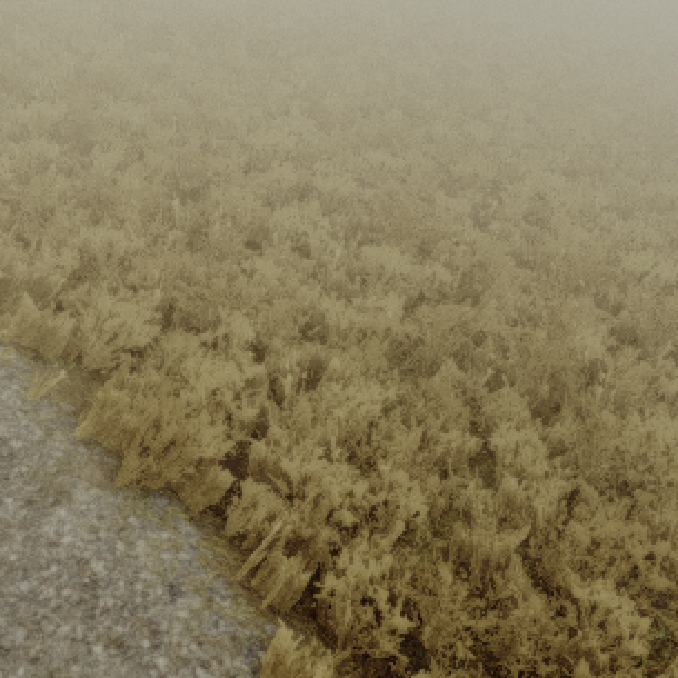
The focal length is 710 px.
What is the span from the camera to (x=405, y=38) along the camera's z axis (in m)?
16.5

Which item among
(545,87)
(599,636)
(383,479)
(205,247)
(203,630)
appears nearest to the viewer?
(203,630)

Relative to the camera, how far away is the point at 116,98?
34.7 ft

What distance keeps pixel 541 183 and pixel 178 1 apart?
36.3 ft

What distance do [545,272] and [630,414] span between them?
104 inches

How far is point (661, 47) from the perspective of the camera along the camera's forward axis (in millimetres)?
24293

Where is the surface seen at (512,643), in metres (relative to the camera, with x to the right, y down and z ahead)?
(0.97, 1.67, 4.49)

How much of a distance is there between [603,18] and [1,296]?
29.9 m

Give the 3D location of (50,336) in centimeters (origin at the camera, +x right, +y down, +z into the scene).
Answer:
(-227, -5, 558)

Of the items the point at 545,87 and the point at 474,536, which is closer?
the point at 474,536

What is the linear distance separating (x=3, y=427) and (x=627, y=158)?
1064 centimetres

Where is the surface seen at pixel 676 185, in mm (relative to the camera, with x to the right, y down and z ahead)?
(5069, -2361, 10640)

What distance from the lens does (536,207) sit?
9558 millimetres

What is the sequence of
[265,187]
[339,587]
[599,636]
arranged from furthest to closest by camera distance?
[265,187] > [599,636] > [339,587]

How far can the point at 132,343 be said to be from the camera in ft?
18.6

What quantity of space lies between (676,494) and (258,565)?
10.1ft

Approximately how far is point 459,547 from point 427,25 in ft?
58.0

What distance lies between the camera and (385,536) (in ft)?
16.4

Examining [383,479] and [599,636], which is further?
[383,479]

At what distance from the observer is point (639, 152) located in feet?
43.7

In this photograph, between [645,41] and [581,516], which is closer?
[581,516]

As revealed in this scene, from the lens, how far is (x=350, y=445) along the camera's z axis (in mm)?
5719

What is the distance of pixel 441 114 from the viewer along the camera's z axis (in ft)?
38.4
